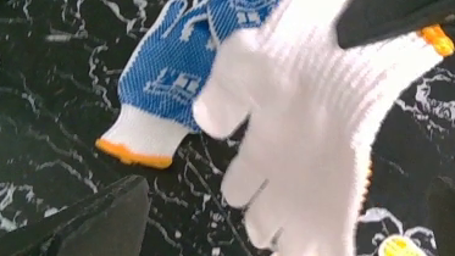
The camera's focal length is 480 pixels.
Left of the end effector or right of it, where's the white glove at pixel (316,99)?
right
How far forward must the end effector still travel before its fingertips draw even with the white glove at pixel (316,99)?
6.3 centimeters
